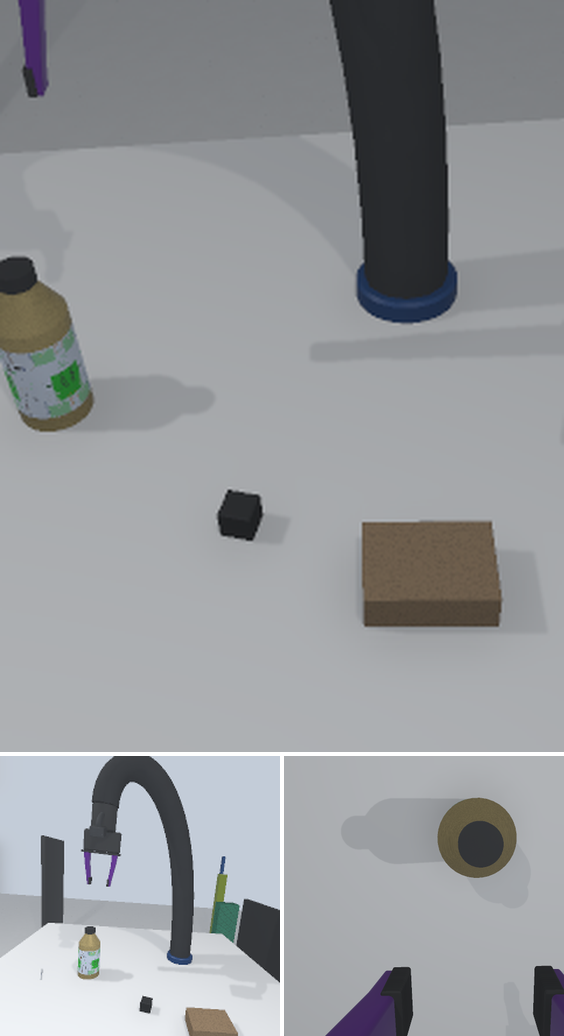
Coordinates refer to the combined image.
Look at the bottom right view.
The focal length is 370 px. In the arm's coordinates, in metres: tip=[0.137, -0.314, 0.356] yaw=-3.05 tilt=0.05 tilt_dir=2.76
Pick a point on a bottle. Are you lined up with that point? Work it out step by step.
Bottle: pixel (476, 837)
Spot straight below the gripper: (461, 871)
Offset right in the image ~ 0.008 m
Offset up in the image ~ 0.047 m
Image right, in the arm's axes = (cos(yaw), sin(yaw)) = (cos(-3.05), sin(-3.05)) = (-0.996, -0.091)
Image up, in the arm's axes = (-sin(yaw), cos(yaw)) = (0.091, -0.996)
Move = offset right * image right + offset up * image up = 0.008 * (-0.996, -0.091) + 0.047 * (0.091, -0.996) = (-0.004, -0.048) m
New position = tip + move = (0.137, -0.314) + (-0.004, -0.048) = (0.133, -0.362) m
Length of the move = sqrt((-0.004)**2 + (-0.048)**2) = 0.048 m
Lined up (within 0.02 m)? 0.048 >= 0.02, so no
